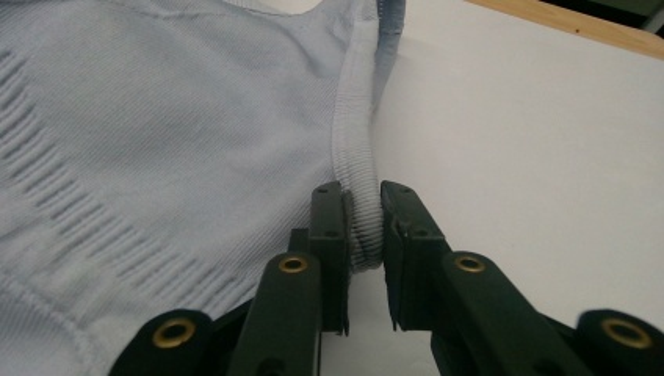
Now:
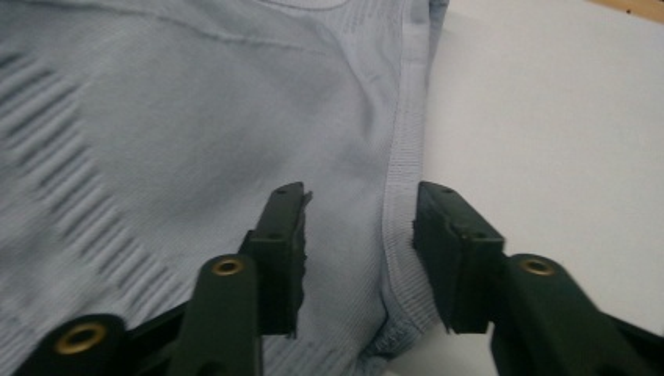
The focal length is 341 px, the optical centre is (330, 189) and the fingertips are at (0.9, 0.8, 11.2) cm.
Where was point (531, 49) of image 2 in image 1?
[484, 66]
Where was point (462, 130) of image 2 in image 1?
[420, 138]
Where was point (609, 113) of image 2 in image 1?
[556, 120]
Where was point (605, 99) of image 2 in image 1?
[552, 108]
